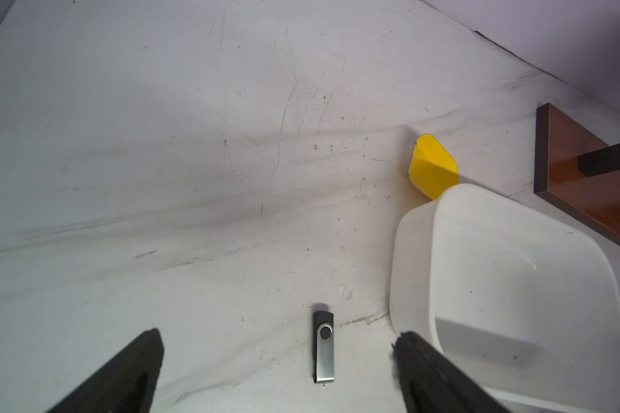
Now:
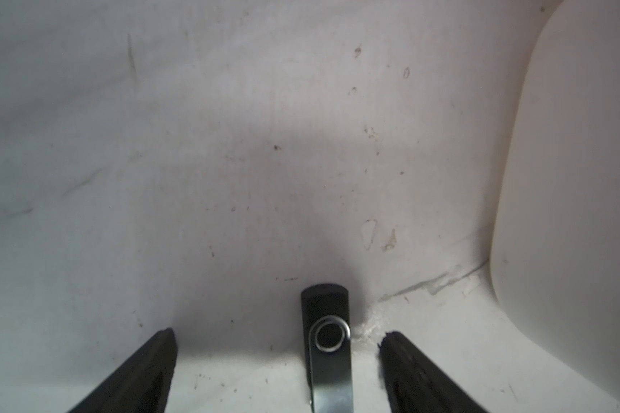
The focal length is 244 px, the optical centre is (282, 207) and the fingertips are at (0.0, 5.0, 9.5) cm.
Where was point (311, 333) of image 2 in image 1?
[318, 330]
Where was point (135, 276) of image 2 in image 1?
[245, 295]
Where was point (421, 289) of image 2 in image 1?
[362, 321]
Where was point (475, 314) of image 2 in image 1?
[386, 338]
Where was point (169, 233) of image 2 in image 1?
[262, 278]
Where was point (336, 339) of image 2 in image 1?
[328, 335]
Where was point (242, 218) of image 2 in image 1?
[292, 276]
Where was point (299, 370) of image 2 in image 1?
[308, 355]
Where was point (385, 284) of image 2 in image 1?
[347, 316]
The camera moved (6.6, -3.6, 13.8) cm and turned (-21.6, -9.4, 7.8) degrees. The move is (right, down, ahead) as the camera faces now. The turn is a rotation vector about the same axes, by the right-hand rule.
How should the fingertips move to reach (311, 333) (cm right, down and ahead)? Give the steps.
In image 1: (318, 330)
Lens distortion: small
Without the rotation = (318, 330) rotated by (21.6, 9.4, -7.8) degrees = (364, 224)
Shift in y = 224 - 333 = -109 px
Pixels from centre = 224 - 207 = 17 px
Depth = (focal length * move down - pixels from centre * move ahead) / shift = (244 * (-3.6) - 17 * 13.8) / (-109) = (-878.4 - 234.6) / (-109) = -1113 / (-109) = 10.2 cm
Right of the camera ~ 1.2 cm
Down from the camera ~ 4.9 cm
From the fingertips = (right, down, depth) - fingertips = (1.2, 4.9, 10.2) - (0.0, 5.0, 9.5) = (1.2, -0.1, 0.7) cm
Is that point where the fingertips would close? maybe
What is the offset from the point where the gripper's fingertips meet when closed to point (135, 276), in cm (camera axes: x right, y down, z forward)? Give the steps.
In image 1: (245, 295)
Lens distortion: small
Without the rotation = (245, 295) rotated by (21.6, 9.4, -7.8) degrees = (292, 200)
Shift in x = 292 - 135 = 157 px
Pixels from centre = 292 - 282 = 10 px
Depth = (focal length * move right - pixels from centre * move ahead) / shift = (244 * 6.6 - 10 * 13.8) / 157 = (1610.4 - 138) / 157 = 1472.4 / 157 = 9.4 cm
Right of the camera ~ -5.6 cm
Down from the camera ~ 2.5 cm
From the fingertips = (right, down, depth) - fingertips = (-5.6, 2.5, 9.4) - (0.0, 5.0, 9.5) = (-5.6, -2.5, -0.1) cm
Is that point where the fingertips would close? no
